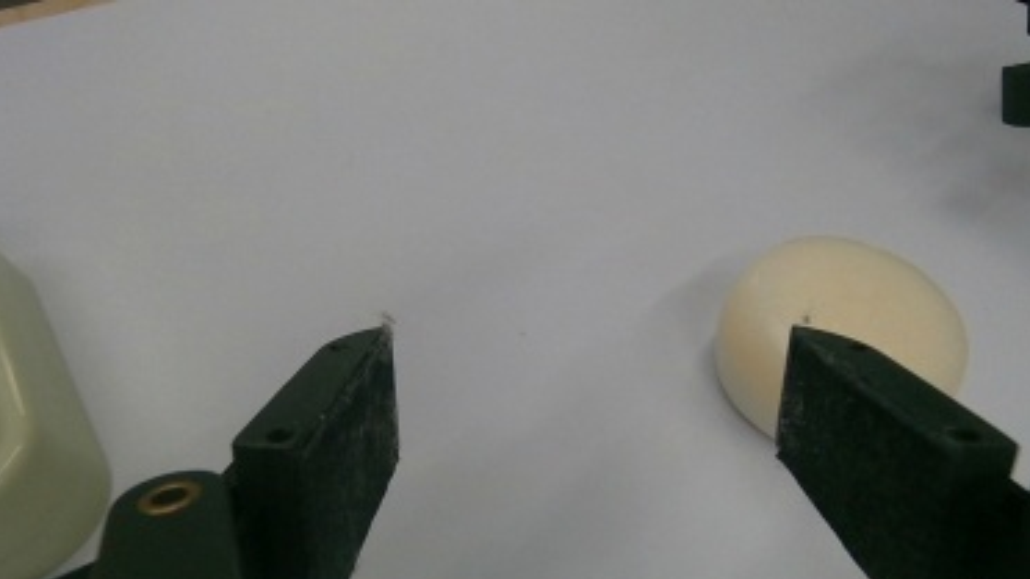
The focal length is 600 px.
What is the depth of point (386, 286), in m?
0.213
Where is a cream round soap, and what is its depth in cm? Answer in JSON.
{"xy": [829, 283], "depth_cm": 17.6}
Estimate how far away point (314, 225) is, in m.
0.229
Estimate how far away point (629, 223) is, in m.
0.238
